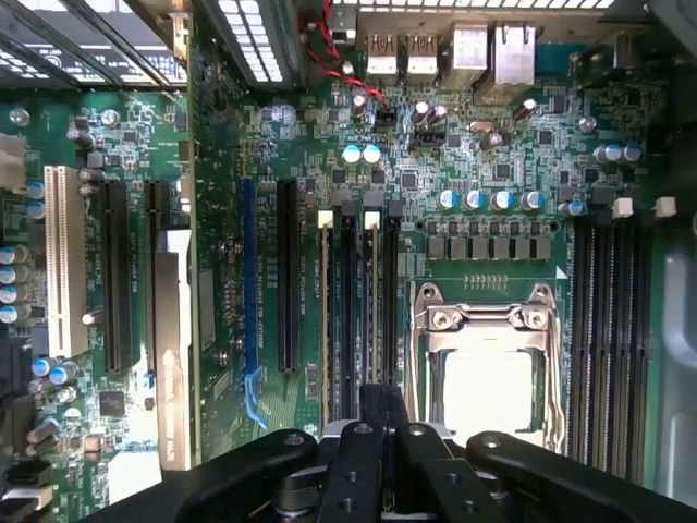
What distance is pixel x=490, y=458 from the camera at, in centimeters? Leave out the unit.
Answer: 10
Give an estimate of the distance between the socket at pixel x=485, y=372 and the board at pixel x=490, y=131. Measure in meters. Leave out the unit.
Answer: 0.12
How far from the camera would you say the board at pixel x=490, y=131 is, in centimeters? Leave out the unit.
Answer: 21
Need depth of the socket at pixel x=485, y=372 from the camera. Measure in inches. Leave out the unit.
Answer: 8
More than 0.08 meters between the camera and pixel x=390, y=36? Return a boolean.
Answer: true
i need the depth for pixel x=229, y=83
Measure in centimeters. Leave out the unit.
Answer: 17
